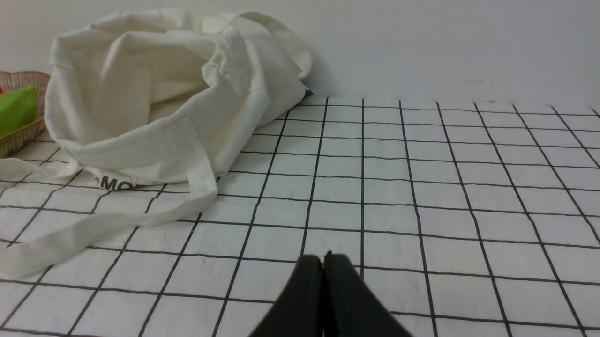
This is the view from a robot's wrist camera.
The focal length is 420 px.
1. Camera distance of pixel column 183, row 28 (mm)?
It's 456 mm away.
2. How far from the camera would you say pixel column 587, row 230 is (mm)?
Somewhere near 338 mm.
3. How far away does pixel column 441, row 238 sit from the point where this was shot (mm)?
328 mm or so.
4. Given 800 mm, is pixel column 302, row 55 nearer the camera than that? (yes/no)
Yes
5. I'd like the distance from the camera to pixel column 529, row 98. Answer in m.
It's 0.519 m away.
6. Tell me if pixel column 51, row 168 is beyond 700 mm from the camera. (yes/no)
No
